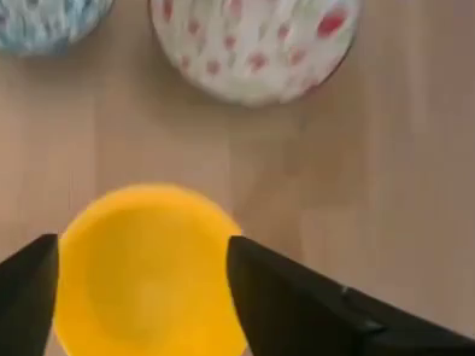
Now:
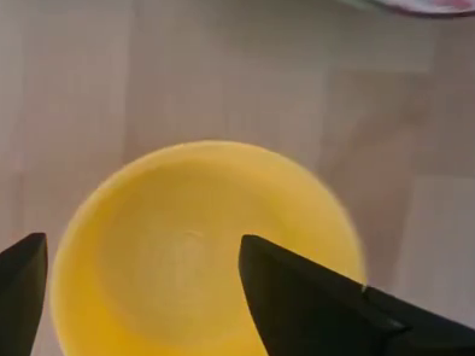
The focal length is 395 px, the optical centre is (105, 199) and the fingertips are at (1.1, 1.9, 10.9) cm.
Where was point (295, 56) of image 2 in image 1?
[206, 135]
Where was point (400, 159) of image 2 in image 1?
[289, 200]
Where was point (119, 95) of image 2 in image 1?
[90, 165]
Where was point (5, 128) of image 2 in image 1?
[13, 194]
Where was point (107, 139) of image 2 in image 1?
[84, 195]
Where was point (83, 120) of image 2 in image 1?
[66, 183]
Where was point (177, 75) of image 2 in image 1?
[128, 150]
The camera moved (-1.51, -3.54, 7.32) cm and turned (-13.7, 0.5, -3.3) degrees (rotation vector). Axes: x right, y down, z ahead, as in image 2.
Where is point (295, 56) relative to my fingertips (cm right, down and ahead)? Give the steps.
Same point in image 1: (206, 135)
Lens distortion: small
With the camera's turn undone = (206, 135) rotated by (13.7, -0.5, 3.3) degrees = (216, 39)
Parallax in x = 216 - 295 = -79 px
Pixels from centre = 216 - 105 = 111 px
Depth = (focal length * move right - pixels from centre * move ahead) / parallax = (395 * (-1.51) - 111 * 7.32) / (-79) = (-596.45 - 812.52) / (-79) = -1408.97 / (-79) = 17.8 cm
Right of the camera = (x - centre x) * depth / focal length = (295 - 105) * 17.8 / 395 = 8.6 cm
Down from the camera = (y - centre y) * depth / focal length = (56 - 199) * 17.8 / 395 = -6.4 cm
From the fingertips = (right, down, depth) - fingertips = (8.6, -6.4, 17.8) - (1.1, 1.9, 10.9) = (7.5, -8.3, 6.9) cm
Between the fingers? no
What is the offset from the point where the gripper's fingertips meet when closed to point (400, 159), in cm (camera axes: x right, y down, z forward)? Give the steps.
Same point in image 1: (289, 200)
Lens distortion: small
With the camera's turn undone = (289, 200) rotated by (13.7, -0.5, 3.3) degrees = (292, 115)
Parallax in x = 292 - 400 = -108 px
Pixels from centre = 292 - 105 = 187 px
Depth = (focal length * move right - pixels from centre * move ahead) / parallax = (395 * (-1.51) - 187 * 7.32) / (-108) = (-596.45 - 1368.84) / (-108) = -1965.29 / (-108) = 18.2 cm
Right of the camera: about 13.8 cm
Down from the camera: about -1.8 cm
From the fingertips = (right, down, depth) - fingertips = (13.8, -1.8, 18.2) - (1.1, 1.9, 10.9) = (12.7, -3.7, 7.3) cm
Between the fingers? no
